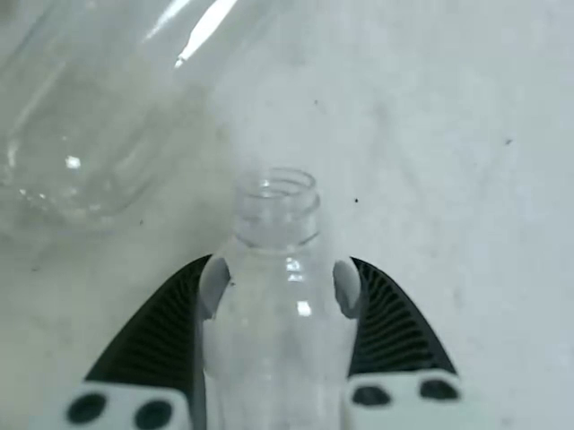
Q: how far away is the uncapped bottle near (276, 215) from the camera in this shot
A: 12.7 cm
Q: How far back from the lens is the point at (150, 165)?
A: 12.4 cm
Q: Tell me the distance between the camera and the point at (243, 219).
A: 12.8 cm
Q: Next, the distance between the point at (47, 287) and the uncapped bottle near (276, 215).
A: 7.9 cm
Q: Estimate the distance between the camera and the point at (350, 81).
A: 12.4 cm
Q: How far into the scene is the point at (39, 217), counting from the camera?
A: 12.6 cm
